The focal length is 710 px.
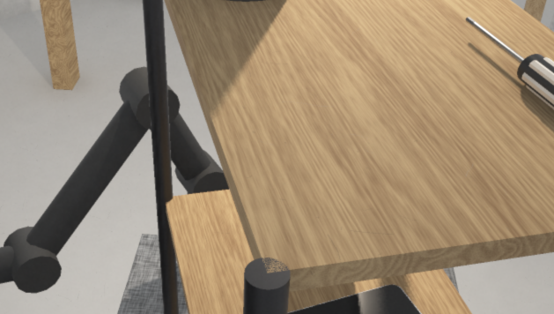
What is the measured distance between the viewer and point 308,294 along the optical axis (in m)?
0.709

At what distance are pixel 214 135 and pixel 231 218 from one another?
40.0 cm

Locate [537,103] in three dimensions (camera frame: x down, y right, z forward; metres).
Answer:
(-0.032, 0.159, 0.445)

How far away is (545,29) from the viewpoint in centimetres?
53.8

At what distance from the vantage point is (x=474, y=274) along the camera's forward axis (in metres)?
2.199

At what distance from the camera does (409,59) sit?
48.9 cm

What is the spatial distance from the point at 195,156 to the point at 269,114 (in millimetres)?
597

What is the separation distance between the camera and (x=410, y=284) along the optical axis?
728mm

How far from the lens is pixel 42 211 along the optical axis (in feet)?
7.718

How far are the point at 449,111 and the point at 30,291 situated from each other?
0.672 m

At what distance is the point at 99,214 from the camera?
7.715 feet

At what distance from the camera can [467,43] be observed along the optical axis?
0.513 meters

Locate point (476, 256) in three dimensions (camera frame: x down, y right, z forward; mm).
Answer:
(47, 94, 338)

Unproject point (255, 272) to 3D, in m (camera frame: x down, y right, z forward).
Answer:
(0.050, -0.009, 0.310)

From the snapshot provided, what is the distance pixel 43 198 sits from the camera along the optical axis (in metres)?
2.412
